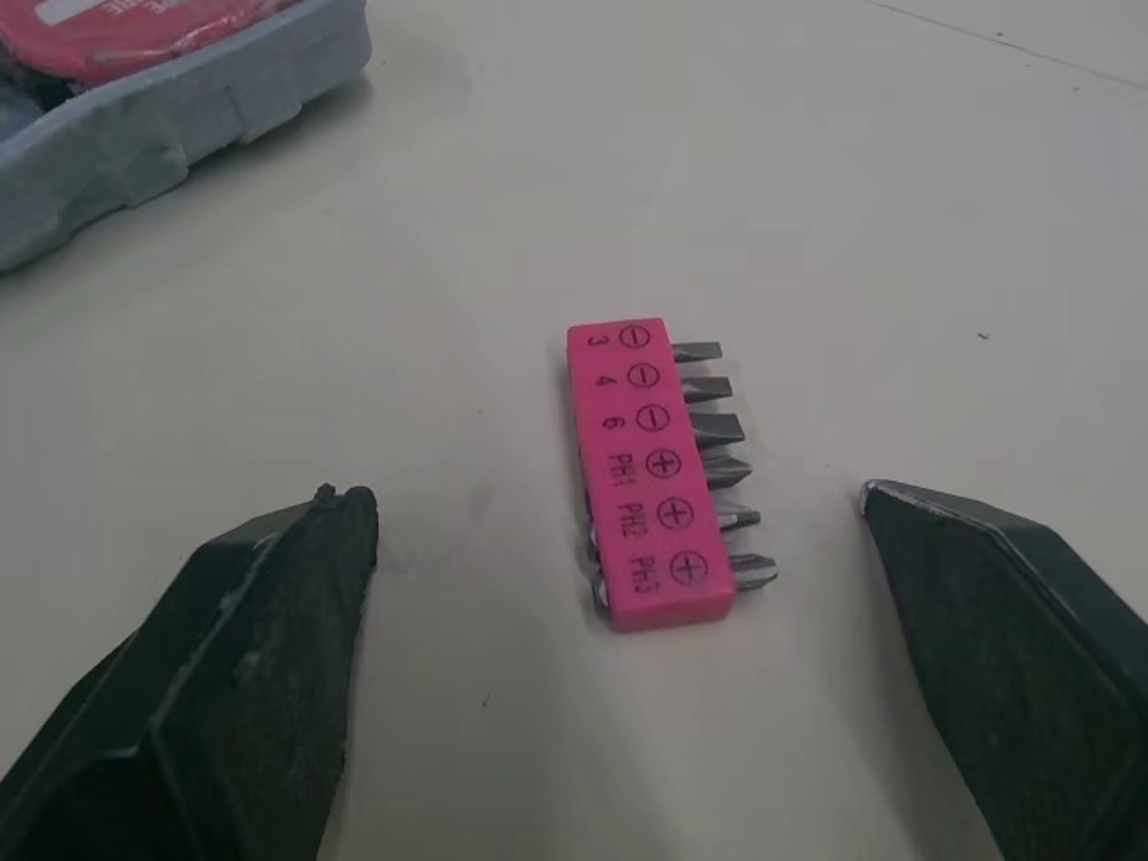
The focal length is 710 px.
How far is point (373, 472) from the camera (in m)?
0.107
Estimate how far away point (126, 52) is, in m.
0.134
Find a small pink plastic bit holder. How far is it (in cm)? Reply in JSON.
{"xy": [643, 474], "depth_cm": 9.4}
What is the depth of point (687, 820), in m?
0.081
